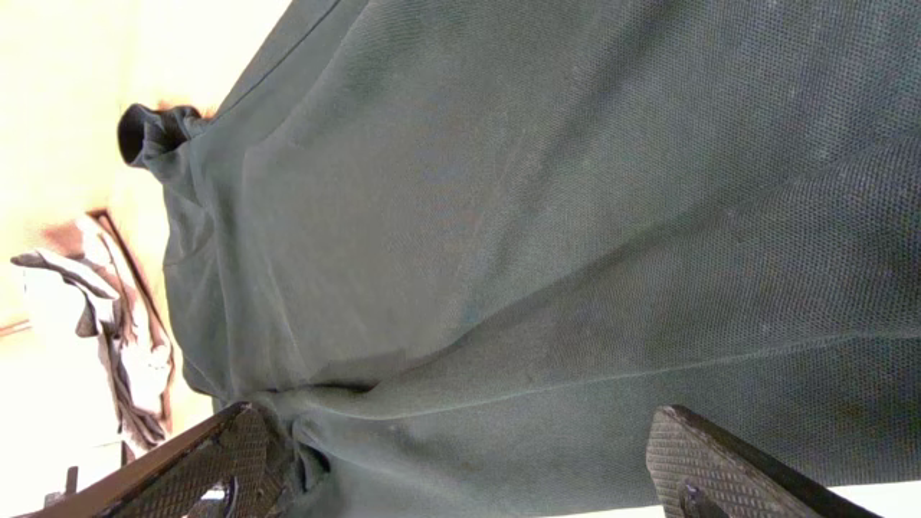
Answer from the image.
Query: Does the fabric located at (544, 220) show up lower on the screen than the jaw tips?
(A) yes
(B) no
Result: B
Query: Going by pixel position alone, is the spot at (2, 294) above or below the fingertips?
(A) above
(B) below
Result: A
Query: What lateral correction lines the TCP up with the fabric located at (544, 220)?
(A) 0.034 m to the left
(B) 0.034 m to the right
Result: B
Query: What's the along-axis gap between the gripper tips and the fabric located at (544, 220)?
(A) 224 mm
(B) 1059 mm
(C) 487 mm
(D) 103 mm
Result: D
